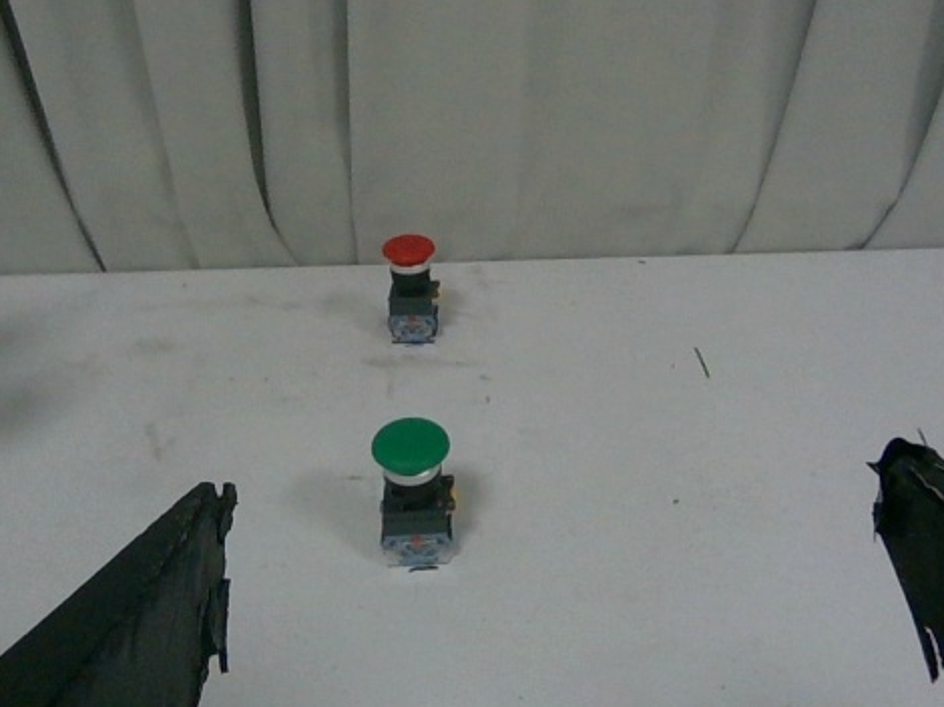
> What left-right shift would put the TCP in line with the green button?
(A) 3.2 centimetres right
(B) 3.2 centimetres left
B
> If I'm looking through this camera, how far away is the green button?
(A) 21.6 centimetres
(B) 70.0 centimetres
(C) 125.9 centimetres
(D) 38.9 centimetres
D
